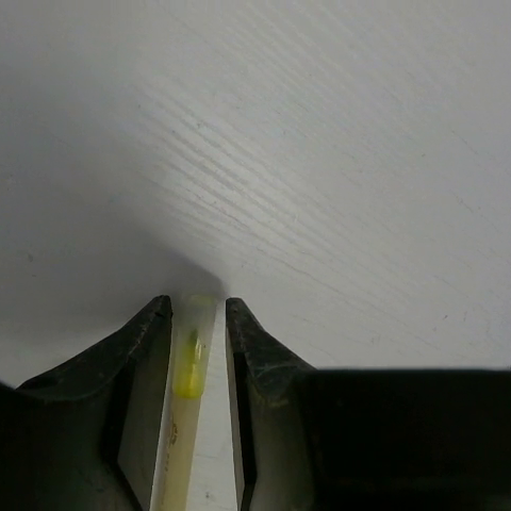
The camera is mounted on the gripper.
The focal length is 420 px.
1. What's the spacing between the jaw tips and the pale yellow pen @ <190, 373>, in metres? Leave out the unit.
0.03
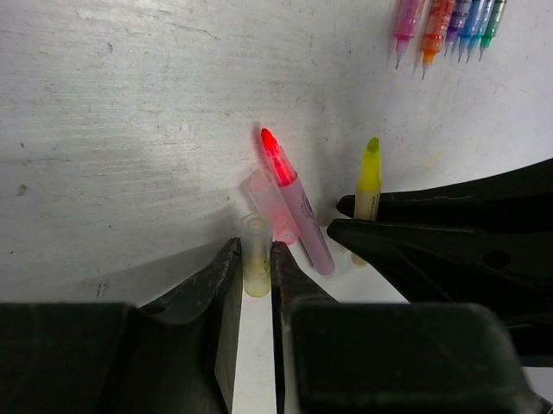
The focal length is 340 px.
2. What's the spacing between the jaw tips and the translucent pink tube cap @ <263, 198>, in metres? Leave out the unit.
0.02
